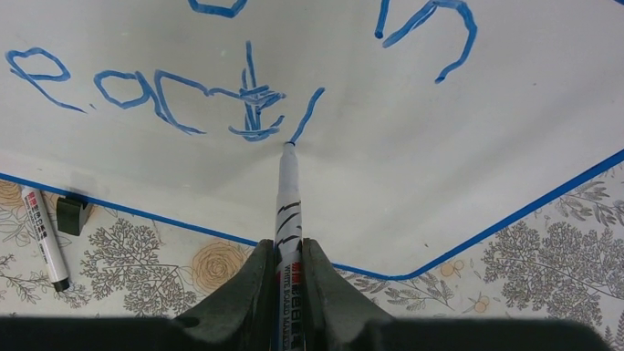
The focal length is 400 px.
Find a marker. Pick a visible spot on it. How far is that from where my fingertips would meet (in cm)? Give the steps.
Where the fingertips would meet: pixel (288, 248), depth ≈ 14.9 cm
Marker: pixel (32, 195), depth ≈ 24.3 cm
Forward = object depth − fingertip depth = 24.3 − 14.9 = 9.4 cm
Right of the fingertips ≈ -16.0 cm
Down from the fingertips ≈ -2.1 cm
Total distance = √(forward² + right² + down²) = √(9.4² + (-16.0)² + (-2.1)²) = 18.7 cm
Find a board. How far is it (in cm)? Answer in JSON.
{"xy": [459, 90], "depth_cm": 14.4}
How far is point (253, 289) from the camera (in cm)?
9.6
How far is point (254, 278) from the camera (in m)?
0.103
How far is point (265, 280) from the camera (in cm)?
10.4
